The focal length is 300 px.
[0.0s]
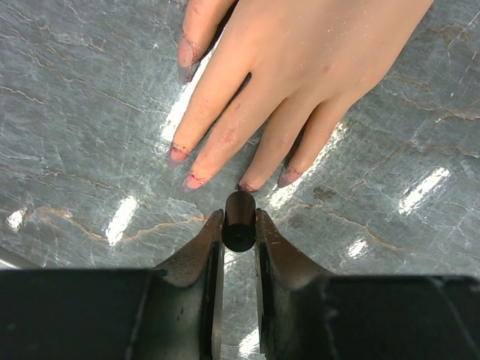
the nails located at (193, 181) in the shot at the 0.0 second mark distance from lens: 17.5 cm
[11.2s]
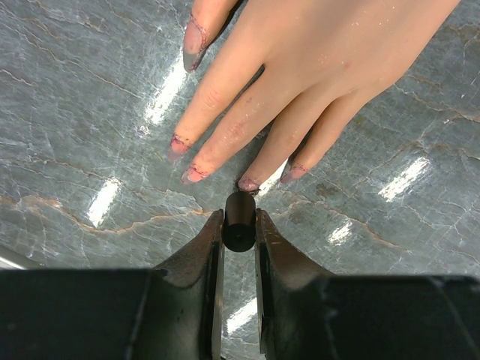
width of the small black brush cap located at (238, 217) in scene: 1.4 cm
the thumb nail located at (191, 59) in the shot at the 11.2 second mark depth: 14.2 cm
